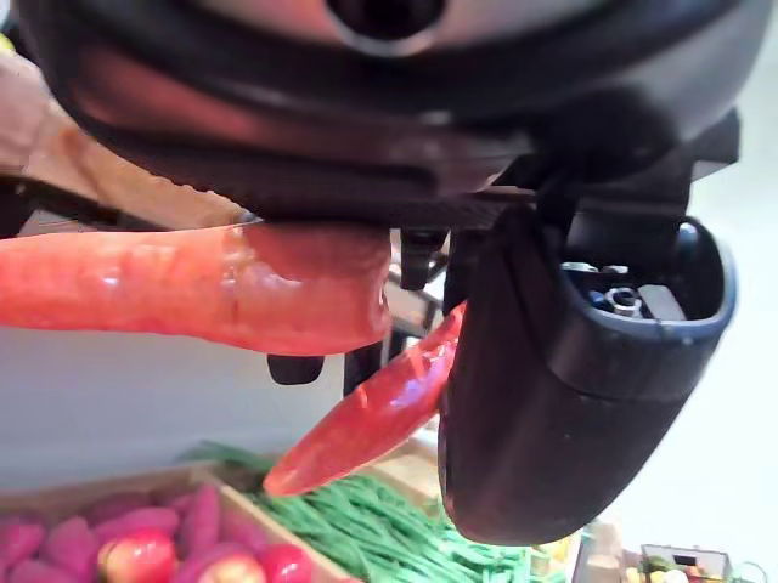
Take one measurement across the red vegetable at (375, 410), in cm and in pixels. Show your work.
True size ≈ 2.2 cm
Endpoints: (358, 388), (401, 442)
Apparent size = √((401 - 358)² + (442 - 388)²) = 69 px
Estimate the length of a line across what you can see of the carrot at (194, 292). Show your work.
True size ≈ 2.7 cm
Endpoints: (193, 336), (196, 231)
Apparent size = √((196 - 193)² + (336 - 231)²) = 105 px
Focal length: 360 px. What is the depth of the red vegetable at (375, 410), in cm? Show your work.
Depth = focal length · true size / apparent size = 360 · 2.2 / 69 = 11.5 cm
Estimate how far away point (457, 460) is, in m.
0.075
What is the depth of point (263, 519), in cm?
57.6
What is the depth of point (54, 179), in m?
0.263
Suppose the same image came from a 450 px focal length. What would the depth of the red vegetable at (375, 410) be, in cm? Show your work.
Depth = focal length · true size / apparent size = 450 · 2.2 / 69 = 14.3 cm
